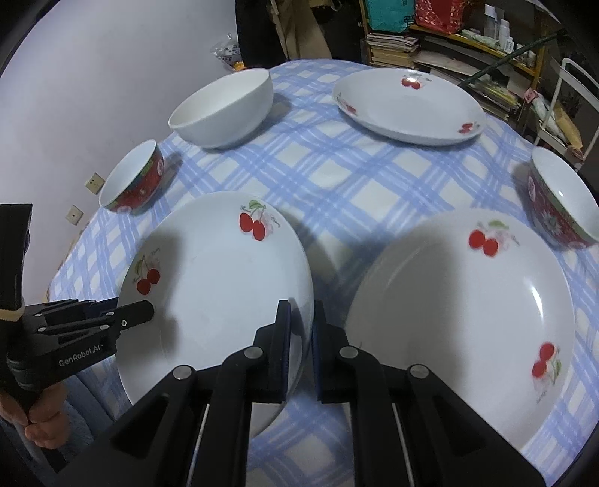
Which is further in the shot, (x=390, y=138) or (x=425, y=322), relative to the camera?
(x=390, y=138)

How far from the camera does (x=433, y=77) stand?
0.216 metres

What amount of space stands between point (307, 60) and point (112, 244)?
494 millimetres

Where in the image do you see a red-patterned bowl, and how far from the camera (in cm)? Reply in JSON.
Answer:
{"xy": [135, 180], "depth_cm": 20.5}

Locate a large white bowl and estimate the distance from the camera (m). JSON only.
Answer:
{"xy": [225, 109], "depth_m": 0.187}

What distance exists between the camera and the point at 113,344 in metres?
0.102

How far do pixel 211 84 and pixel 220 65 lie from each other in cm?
90.7

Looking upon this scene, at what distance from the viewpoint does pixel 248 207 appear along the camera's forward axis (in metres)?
0.158

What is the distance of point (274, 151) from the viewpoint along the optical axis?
0.731 feet

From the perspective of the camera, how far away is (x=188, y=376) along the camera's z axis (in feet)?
0.207

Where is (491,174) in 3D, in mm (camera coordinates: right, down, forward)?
(190, -73, 160)

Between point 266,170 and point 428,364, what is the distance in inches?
8.43

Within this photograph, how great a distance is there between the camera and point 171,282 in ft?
0.599

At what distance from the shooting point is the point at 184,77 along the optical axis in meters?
0.757

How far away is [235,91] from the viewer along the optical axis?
25.6cm

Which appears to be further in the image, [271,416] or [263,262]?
[263,262]

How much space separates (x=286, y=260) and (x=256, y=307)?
4.0cm

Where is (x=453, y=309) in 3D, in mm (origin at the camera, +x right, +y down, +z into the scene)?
(107, 42, 129)

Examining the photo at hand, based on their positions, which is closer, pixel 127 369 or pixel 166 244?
pixel 127 369
